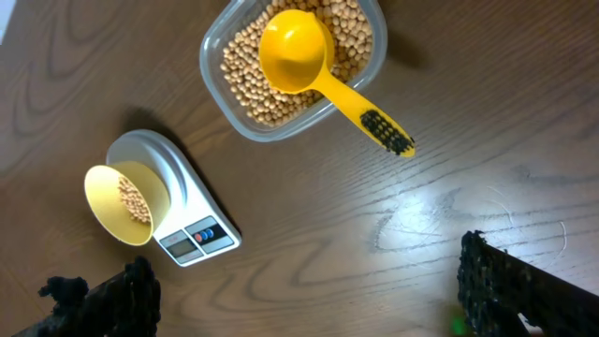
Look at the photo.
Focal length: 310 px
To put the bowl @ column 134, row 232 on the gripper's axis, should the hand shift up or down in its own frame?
down
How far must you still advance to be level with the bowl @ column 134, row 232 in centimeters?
27.9
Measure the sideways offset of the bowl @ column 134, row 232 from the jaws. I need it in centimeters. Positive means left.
23.3
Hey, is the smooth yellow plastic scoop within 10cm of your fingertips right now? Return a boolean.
false
